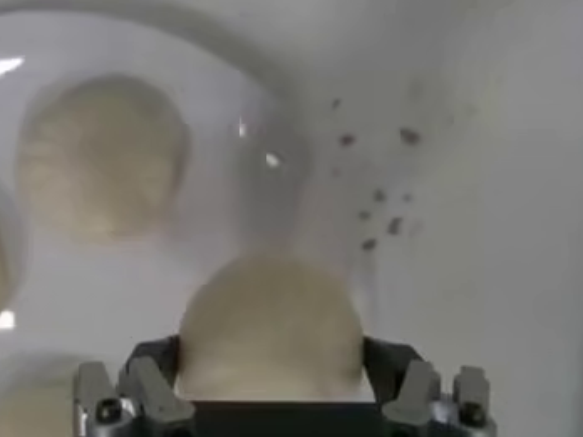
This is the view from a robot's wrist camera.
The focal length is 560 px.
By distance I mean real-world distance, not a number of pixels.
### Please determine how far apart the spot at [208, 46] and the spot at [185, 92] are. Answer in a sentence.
They're about 0.037m apart.

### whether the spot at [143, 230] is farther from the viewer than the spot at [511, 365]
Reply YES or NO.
NO

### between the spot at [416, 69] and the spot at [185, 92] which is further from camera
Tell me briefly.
Looks like the spot at [416, 69].

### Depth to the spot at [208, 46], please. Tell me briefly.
Looks like 0.314m.

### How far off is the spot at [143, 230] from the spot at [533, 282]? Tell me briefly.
Around 0.253m.

